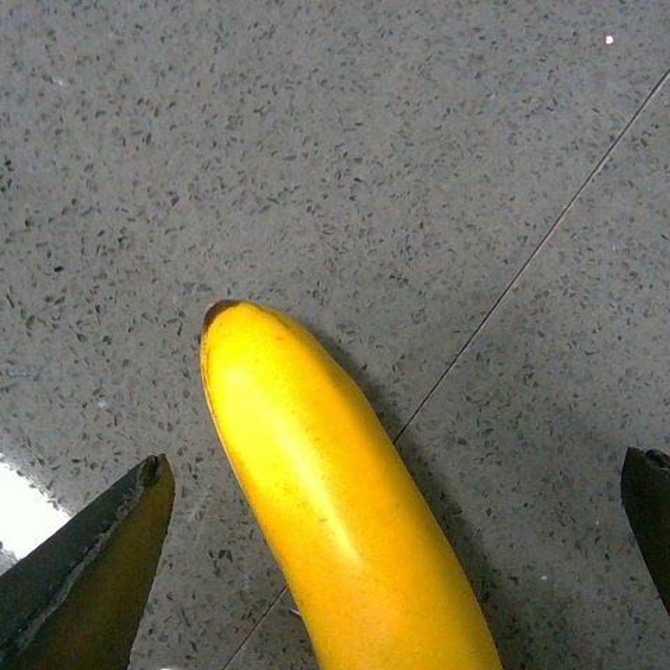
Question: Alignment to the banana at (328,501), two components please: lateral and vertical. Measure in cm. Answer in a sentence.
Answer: The end effector points straight at the banana at (328,501) after shifting 0.9 centimetres left and 1.9 centimetres down.

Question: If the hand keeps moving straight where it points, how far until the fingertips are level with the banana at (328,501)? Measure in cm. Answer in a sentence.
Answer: Depth-wise, along the approach, the banana at (328,501) lies in front of the fingers by 1.0 centimetres.

